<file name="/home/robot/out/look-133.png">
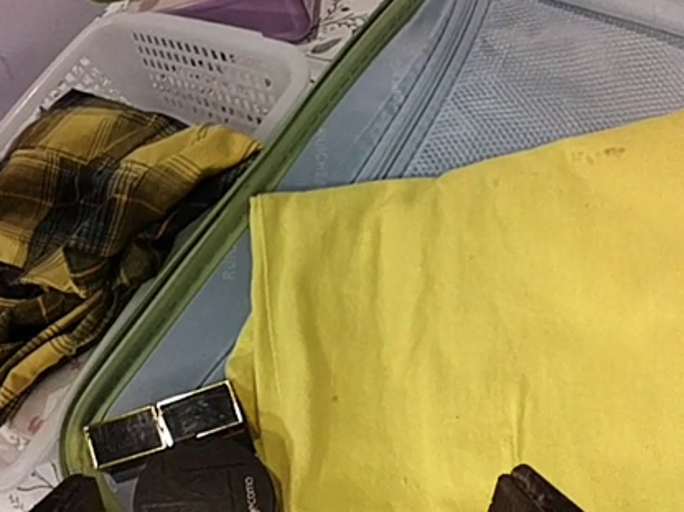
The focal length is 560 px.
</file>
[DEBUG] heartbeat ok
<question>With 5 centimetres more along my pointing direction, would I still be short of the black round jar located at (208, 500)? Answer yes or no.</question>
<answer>Yes.</answer>
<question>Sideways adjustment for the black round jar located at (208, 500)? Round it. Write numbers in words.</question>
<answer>Four centimetres to the left.</answer>
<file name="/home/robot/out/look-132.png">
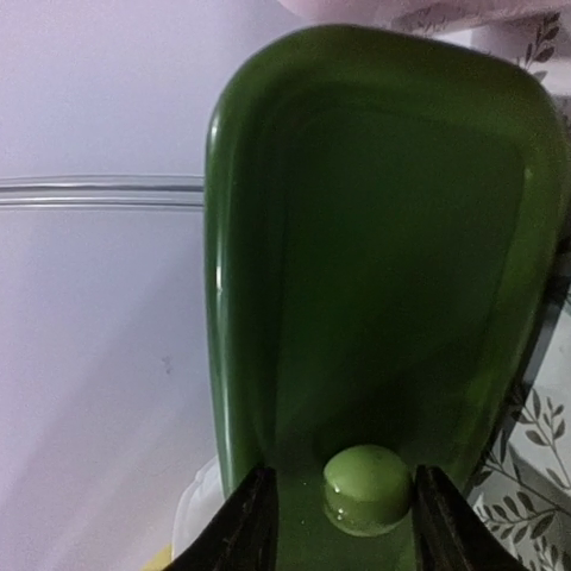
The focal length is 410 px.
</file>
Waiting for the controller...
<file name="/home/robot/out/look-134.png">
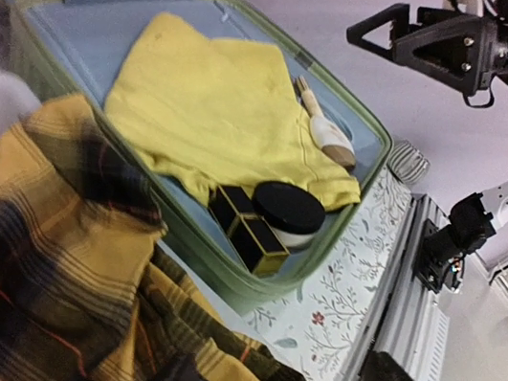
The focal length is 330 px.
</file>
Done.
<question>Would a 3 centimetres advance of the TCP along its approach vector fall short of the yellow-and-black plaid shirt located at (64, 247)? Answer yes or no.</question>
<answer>Yes.</answer>
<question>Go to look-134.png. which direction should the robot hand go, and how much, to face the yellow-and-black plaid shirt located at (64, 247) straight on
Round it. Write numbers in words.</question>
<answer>Eleven centimetres to the left, then one centimetre up.</answer>
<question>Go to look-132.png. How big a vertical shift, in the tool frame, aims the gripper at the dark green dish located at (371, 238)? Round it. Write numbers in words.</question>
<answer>Six centimetres up.</answer>
